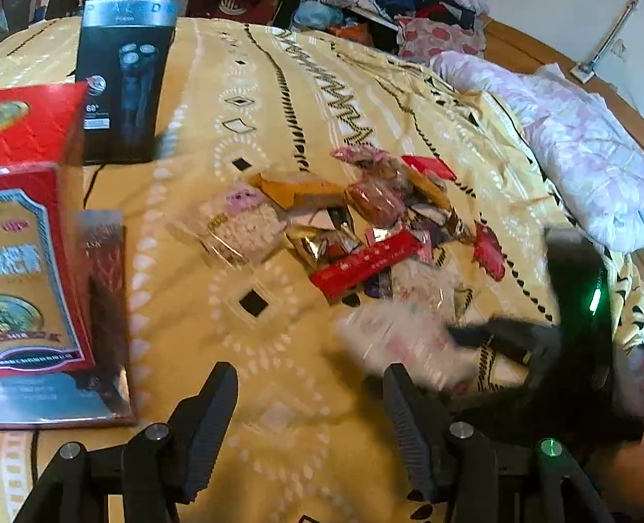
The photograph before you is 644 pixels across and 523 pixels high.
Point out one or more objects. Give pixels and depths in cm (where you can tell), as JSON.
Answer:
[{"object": "yellow patterned blanket", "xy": [263, 124], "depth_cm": 44.0}, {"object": "long red packet", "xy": [367, 262], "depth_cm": 29.5}, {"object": "pale quilt", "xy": [590, 150]}, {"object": "flat grey box", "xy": [51, 400], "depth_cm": 12.4}, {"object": "black box", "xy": [123, 82], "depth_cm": 23.3}]

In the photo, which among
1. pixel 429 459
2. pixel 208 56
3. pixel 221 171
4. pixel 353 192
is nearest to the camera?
pixel 429 459

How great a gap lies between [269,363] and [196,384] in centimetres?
5.5

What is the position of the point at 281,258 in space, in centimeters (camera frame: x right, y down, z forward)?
(-3.7, -0.3, 28.6)

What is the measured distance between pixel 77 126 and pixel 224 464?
0.195 meters

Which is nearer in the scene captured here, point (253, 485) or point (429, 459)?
point (429, 459)

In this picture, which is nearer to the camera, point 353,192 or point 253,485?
point 253,485

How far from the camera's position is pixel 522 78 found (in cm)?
80.7

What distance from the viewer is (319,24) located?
134.5cm

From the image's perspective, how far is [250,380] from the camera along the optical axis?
202mm

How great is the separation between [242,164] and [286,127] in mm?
145

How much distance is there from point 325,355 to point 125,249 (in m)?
0.184

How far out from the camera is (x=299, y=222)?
319 millimetres

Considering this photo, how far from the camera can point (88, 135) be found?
25.0 cm

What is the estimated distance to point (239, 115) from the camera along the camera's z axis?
432 millimetres

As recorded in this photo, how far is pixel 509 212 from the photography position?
1.842ft

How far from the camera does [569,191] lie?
574 mm

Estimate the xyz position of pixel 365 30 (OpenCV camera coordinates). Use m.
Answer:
(0.214, -1.113, 1.227)
